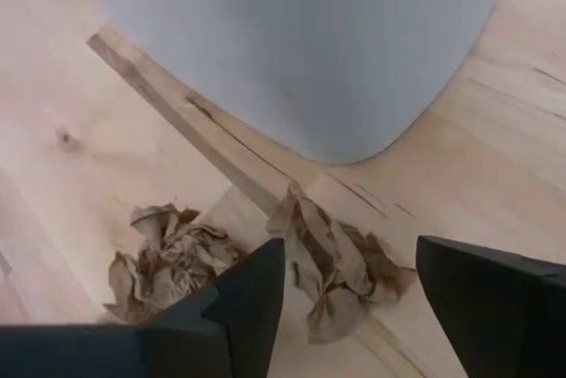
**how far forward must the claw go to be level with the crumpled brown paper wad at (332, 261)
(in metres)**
That'd be 0.027 m.

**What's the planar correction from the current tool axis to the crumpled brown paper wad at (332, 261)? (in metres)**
Go 0.004 m left and 0.022 m down.

